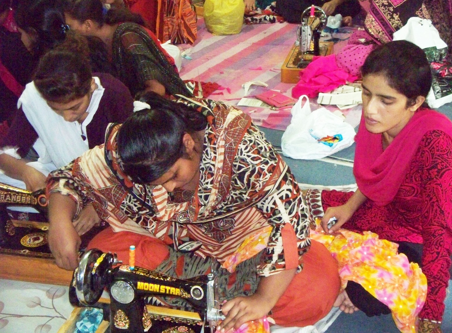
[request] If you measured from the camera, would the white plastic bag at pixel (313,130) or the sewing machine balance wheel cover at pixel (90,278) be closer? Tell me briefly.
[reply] The sewing machine balance wheel cover is nearer the lens.
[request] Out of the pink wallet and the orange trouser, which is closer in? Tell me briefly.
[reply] Looks like the orange trouser.
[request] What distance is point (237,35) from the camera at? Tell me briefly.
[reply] Roughly 4.43 m.
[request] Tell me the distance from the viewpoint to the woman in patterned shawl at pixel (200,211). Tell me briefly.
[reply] Estimated at 2.00 m.
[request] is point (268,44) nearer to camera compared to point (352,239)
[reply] No
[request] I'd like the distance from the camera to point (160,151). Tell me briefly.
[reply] It's 1.80 m away.
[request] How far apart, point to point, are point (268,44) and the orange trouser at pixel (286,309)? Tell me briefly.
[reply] The distance is about 2.43 m.
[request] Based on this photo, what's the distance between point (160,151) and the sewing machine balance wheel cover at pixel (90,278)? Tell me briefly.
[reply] Around 0.35 m, point to point.
